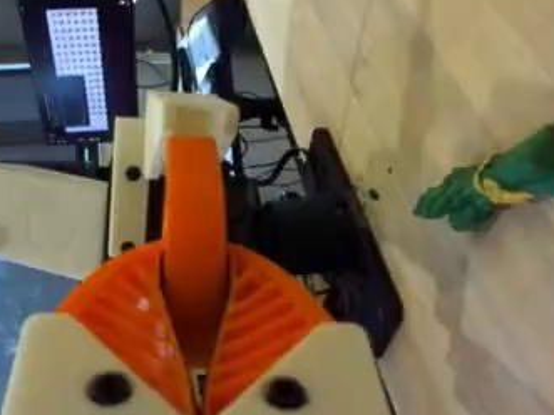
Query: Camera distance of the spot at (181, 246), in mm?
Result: The camera is 178 mm from the spot at (181, 246).
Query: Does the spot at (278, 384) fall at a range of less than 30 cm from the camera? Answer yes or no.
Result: yes
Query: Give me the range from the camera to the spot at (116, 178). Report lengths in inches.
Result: Maybe 12.3 in.
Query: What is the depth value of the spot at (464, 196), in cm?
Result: Estimated at 31.5 cm.
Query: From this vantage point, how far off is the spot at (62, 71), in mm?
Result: Somewhere near 2058 mm.
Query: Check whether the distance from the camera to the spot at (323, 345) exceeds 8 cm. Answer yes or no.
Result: yes
